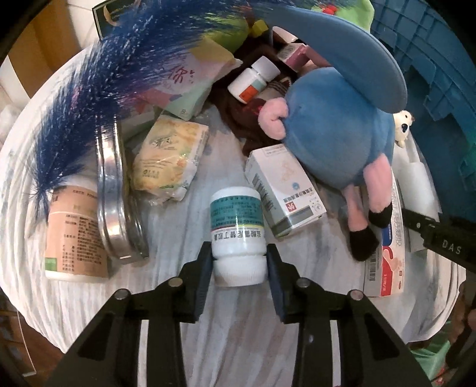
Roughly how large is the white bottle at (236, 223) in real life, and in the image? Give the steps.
Real size ≈ 6.1 cm
Edge pixels: (234, 187), (242, 285)
Apparent size = sqrt((242 - 234)^2 + (285 - 187)^2) = 98 px
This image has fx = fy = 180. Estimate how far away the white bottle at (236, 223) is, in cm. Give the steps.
Depth = focal length * real size / apparent size = 180 * 6.1 / 98 = 11.2 cm
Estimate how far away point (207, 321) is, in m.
0.105
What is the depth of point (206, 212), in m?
0.133
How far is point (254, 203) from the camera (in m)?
0.116
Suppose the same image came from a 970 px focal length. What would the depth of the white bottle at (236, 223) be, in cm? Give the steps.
Depth = focal length * real size / apparent size = 970 * 6.1 / 98 = 60.4 cm
